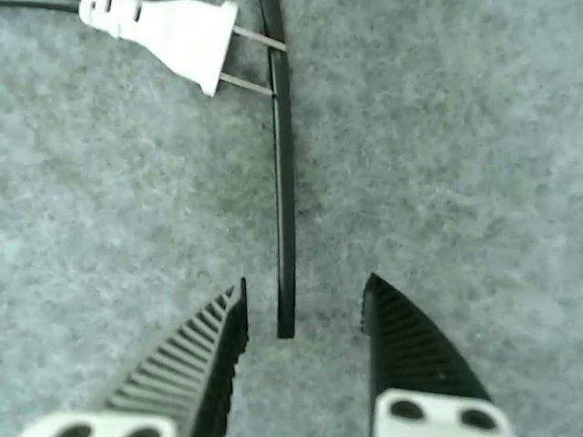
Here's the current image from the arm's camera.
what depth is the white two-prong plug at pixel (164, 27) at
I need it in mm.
93 mm from the camera.

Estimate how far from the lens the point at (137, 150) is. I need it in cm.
Close to 10.8 cm.

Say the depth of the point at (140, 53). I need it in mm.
That's 99 mm.

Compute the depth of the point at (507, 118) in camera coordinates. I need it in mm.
Close to 104 mm.

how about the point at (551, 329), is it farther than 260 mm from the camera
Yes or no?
no

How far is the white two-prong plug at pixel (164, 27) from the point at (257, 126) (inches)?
Straight line: 1.2 in.

